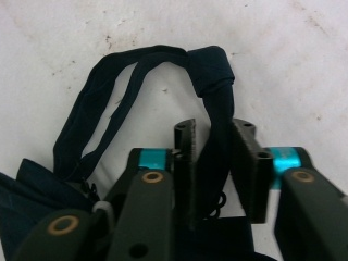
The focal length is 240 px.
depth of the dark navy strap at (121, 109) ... 11.6 cm
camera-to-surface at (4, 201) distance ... 9.5 cm
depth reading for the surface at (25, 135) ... 12.5 cm
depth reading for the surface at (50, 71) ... 12.6 cm
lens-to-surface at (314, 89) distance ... 10.8 cm
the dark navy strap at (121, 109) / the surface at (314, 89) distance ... 9.3 cm
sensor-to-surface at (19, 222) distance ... 9.4 cm
